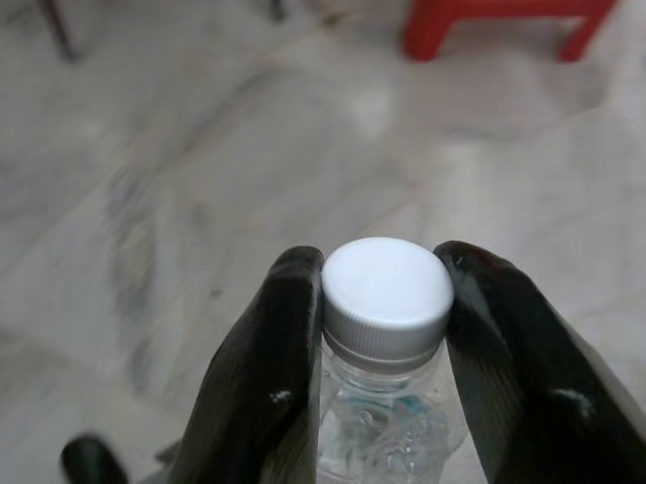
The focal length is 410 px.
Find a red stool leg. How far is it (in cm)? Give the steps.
Position in the image: (431, 17)
Opposite edges: (408, 22), (446, 34)
Apparent size = sqrt((446 - 408)**2 + (34 - 22)**2) = 40 px
Actual size ~ 8.1 cm
Distance from the camera = focal length * actual size / apparent size = 410 * 8.1 / 40 = 83.0 cm
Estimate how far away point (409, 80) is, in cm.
85.7
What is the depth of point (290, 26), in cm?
86.9
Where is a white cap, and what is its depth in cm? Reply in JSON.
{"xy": [387, 286], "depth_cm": 8.3}
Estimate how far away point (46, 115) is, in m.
0.842
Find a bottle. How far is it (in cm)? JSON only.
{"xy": [394, 426], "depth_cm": 11.4}
